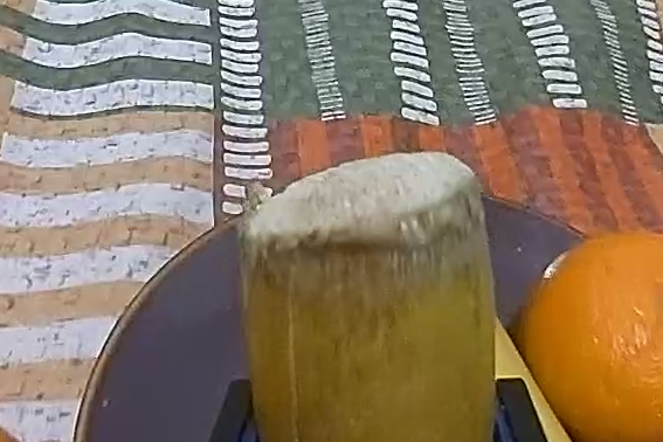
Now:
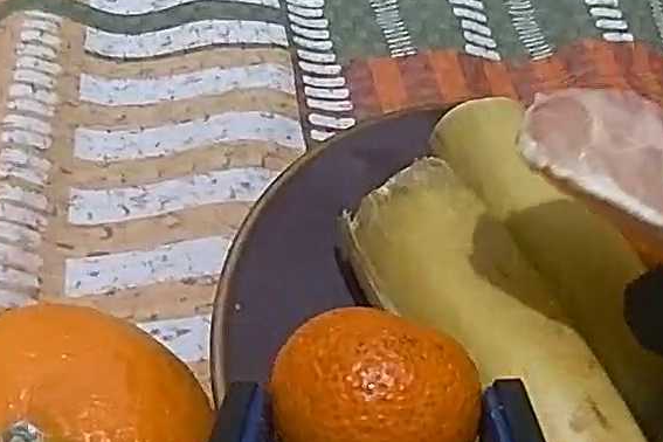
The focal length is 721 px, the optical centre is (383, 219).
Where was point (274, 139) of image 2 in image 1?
[180, 214]
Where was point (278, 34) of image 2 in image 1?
[205, 95]
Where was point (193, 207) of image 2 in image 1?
[90, 284]
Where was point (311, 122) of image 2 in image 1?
[225, 193]
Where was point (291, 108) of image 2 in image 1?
[205, 178]
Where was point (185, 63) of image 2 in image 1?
[106, 125]
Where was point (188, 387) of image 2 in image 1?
out of view
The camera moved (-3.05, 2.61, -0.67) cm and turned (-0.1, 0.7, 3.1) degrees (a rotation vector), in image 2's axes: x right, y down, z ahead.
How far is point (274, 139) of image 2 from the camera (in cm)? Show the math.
Same point in image 1: (180, 214)
Lens distortion: small
Without the rotation = (180, 214) rotated by (0.1, -0.7, -3.1) degrees = (170, 224)
Disparity in x = 170 − 274 = -104 px
Pixels from centre = 170 − 383 = -213 px
Depth = (focal length × move right − pixels from centre × move ahead) ÷ disparity = (721 × (-3.05) − (-213) × (-0.67)) ÷ (-104) = (-2199.05 − 142.71) ÷ (-104) = -2341.76 ÷ (-104) = 22.5 cm
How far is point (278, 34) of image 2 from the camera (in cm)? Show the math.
Same point in image 1: (205, 95)
Lens distortion: small
Without the rotation = (205, 95) rotated by (0.1, -0.7, -3.1) degrees = (189, 103)
Disparity in x = 189 − 278 = -89 px
Pixels from centre = 189 − 383 = -194 px
Depth = (focal length × move right − pixels from centre × move ahead) ÷ disparity = (721 × (-3.05) − (-194) × (-0.67)) ÷ (-89) = (-2199.05 − 129.98) ÷ (-89) = -2329.03 ÷ (-89) = 26.2 cm
